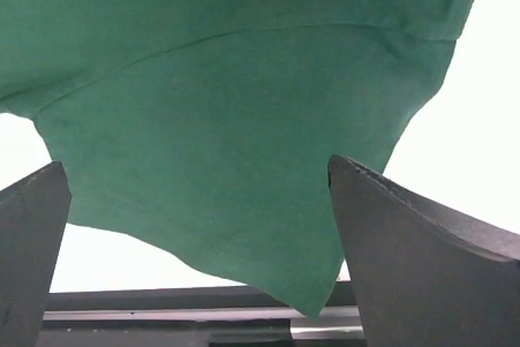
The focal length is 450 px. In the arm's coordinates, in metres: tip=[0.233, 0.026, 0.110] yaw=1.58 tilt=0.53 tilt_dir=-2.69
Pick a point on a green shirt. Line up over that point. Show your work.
Green shirt: pixel (210, 10)
Going straight down, the gripper lands at: (246, 75)
Offset right in the image ≈ -0.020 m
Offset up in the image ≈ 0.032 m
Image right, in the arm's axes = (cos(yaw), sin(yaw)) = (cos(1.58), sin(1.58)) = (-0.009, 1.000)
Image up, in the arm's axes = (-sin(yaw), cos(yaw)) = (-1.000, -0.009)
Move = offset right × image right + offset up × image up = -0.020 × (-0.009, 1.000) + 0.032 × (-1.000, -0.009) = (-0.032, -0.020) m
Target = tip + move = (0.233, 0.026) + (-0.032, -0.020) = (0.201, 0.006) m
Length of the move = √((-0.032)² + (-0.020)²) = 0.038 m
Lined up already (within 0.02 m)? 0.038 ≥ 0.02, so no
